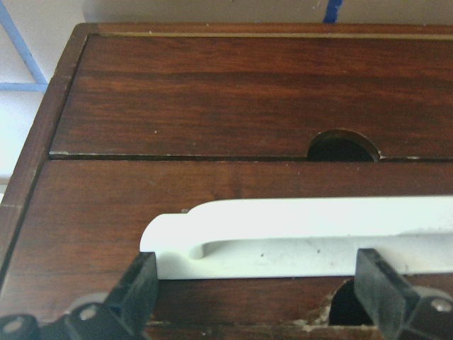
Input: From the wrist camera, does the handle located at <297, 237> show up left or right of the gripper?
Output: right
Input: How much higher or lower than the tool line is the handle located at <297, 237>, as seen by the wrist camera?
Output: up 1.8 centimetres
